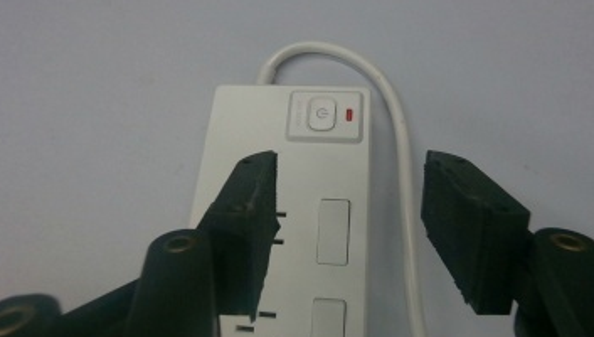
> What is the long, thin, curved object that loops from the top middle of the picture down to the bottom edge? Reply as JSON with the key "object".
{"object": "cable"}
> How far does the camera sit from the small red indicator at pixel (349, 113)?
18.2 cm
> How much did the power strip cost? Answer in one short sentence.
I can't tell its price from the photo.
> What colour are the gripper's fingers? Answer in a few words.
Black or very dark
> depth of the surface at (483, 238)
7.1 cm
